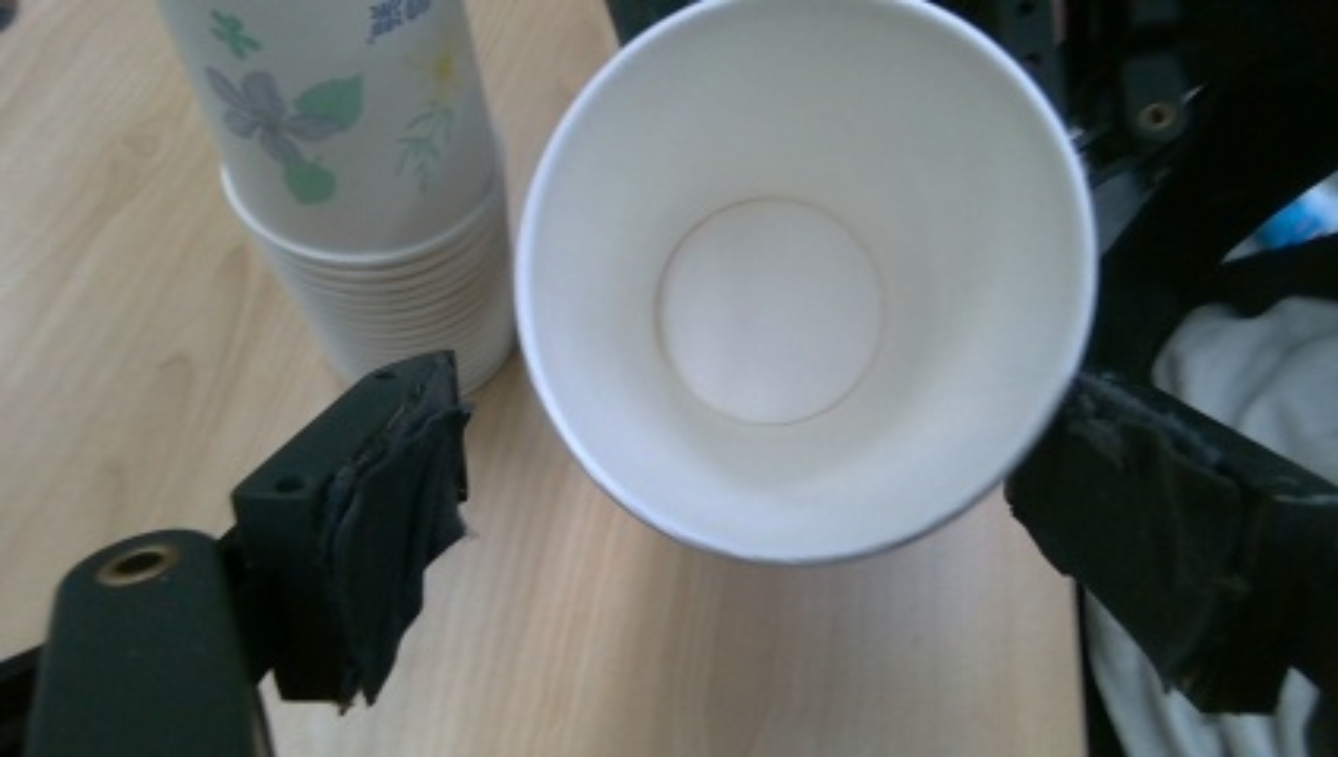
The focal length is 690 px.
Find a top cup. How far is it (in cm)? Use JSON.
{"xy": [336, 83], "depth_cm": 13.2}
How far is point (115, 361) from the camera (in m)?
0.245
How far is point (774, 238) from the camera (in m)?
0.114
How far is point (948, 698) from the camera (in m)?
0.240
